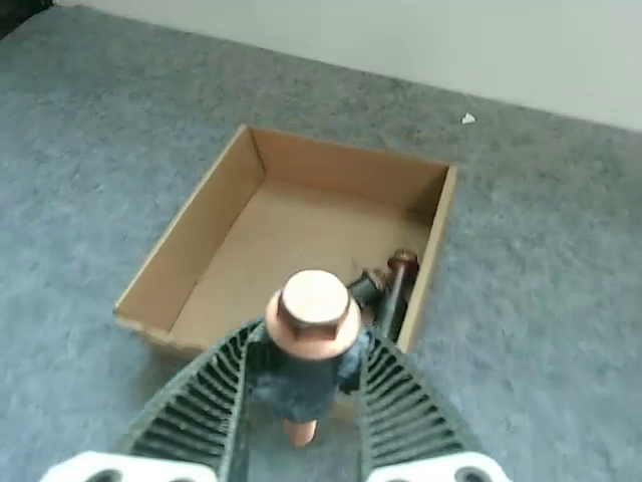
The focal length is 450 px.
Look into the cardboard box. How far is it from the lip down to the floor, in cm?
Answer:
~4.9 cm.
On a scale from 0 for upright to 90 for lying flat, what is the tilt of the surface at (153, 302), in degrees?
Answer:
~1°.
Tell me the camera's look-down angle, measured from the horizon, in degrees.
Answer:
~53°.
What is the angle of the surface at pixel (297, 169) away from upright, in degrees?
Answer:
~2°.
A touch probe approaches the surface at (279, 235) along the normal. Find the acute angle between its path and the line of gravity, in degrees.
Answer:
~1°.
